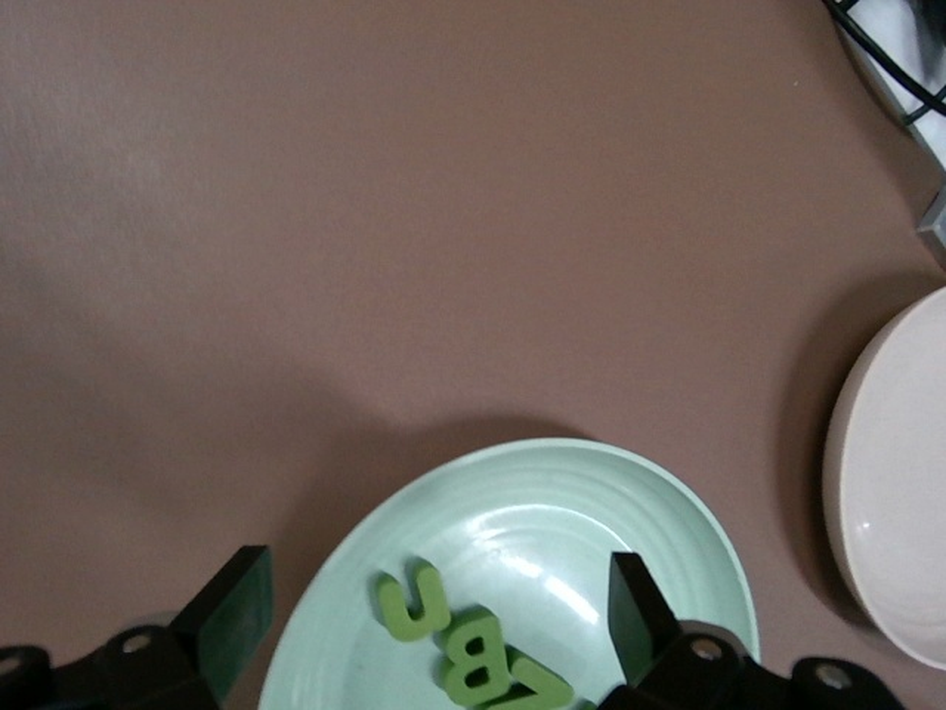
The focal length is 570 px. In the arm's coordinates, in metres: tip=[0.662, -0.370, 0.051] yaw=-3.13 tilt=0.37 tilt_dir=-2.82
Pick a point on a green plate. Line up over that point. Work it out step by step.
Green plate: at (652, 503)
Going straight down, the gripper lands at: (407, 538)
Offset right in the image ≈ 0.101 m
Offset up in the image ≈ 0.004 m
Image right, in the arm's axes = (cos(yaw), sin(yaw)) = (cos(-3.13), sin(-3.13)) = (-1.000, -0.012)
Image up, in the arm's axes = (-sin(yaw), cos(yaw)) = (0.012, -1.000)
Move = offset right × image right + offset up × image up = 0.101 × (-1.000, -0.012) + 0.004 × (0.012, -1.000) = (-0.101, -0.005) m
Target = tip + move = (0.662, -0.370) + (-0.101, -0.005) = (0.561, -0.375) m
Distance to move = √((-0.101)² + (-0.005)²) = 0.101 m
Already lined up (within 0.02 m)? 0.101 ≥ 0.02, so no
